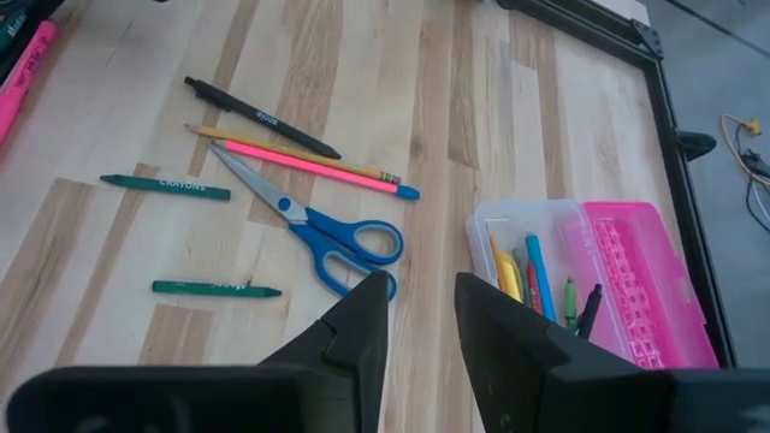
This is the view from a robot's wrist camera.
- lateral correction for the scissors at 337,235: left
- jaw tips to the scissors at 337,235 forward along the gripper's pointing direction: 8.0 inches
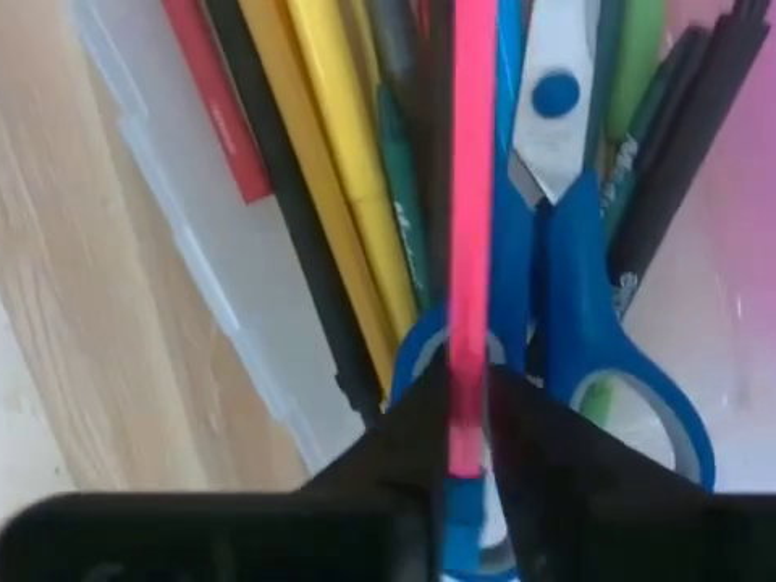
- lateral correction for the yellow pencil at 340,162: left
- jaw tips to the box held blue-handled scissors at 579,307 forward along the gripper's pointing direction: 0.5 inches
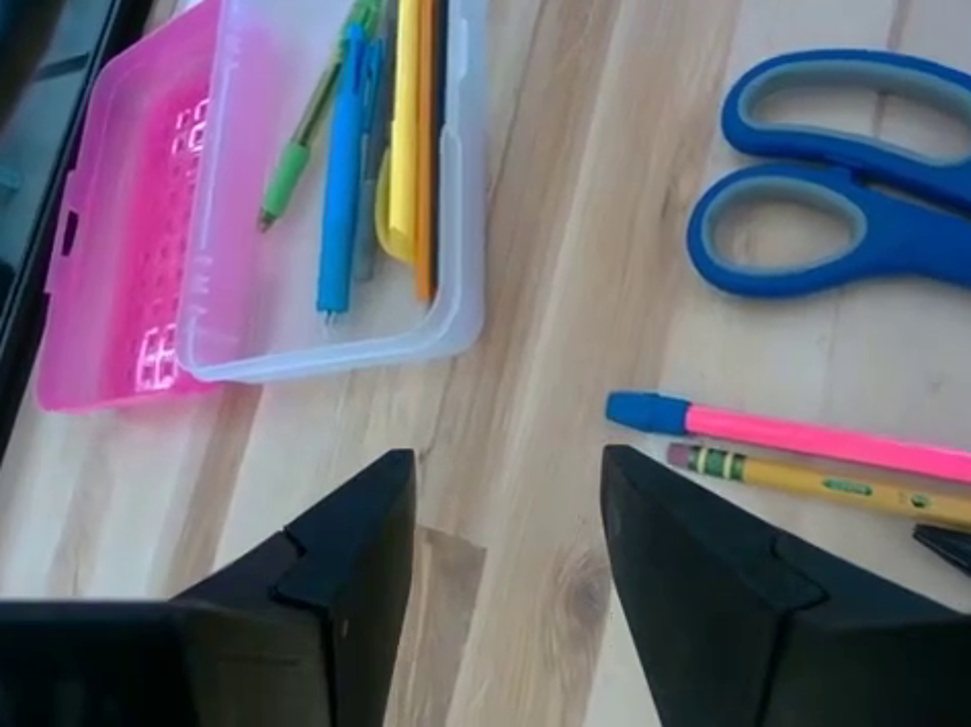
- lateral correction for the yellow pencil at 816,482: right
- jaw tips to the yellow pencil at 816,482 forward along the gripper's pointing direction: 2.0 inches
